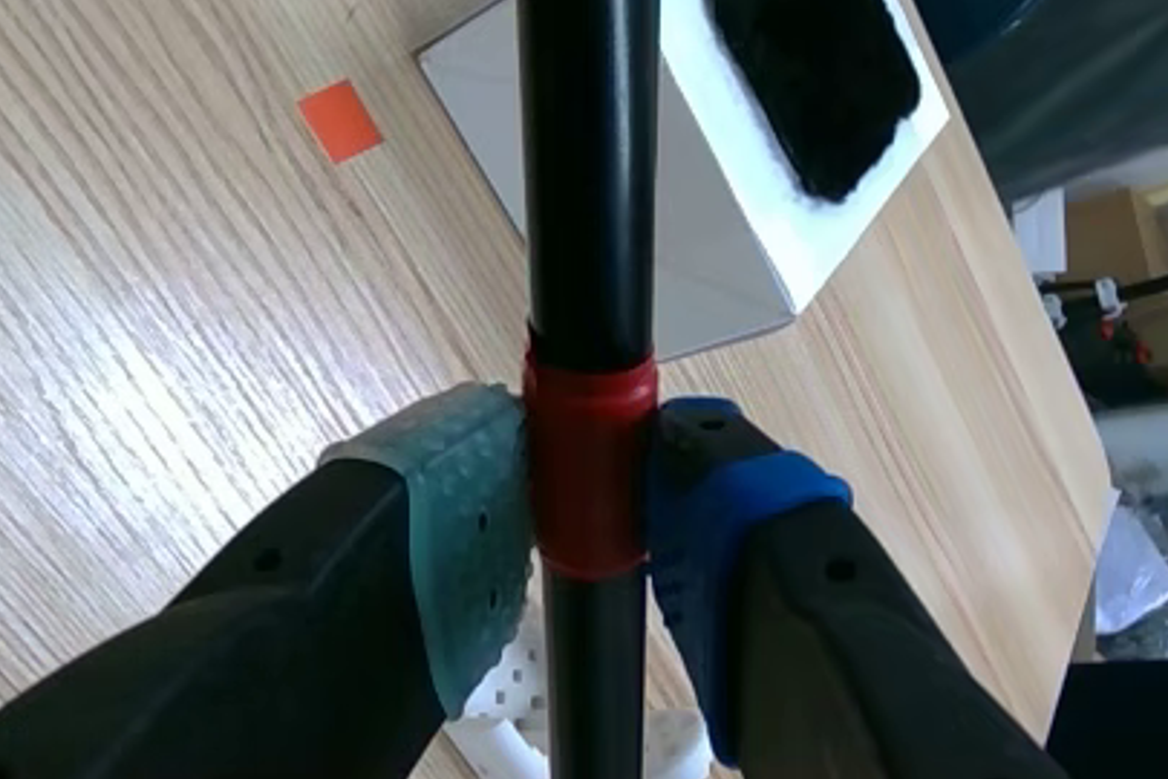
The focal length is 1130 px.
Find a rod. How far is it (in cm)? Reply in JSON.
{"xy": [592, 96], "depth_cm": 9.7}
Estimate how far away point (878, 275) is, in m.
0.533
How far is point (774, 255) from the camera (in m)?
0.317
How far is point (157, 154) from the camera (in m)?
0.263
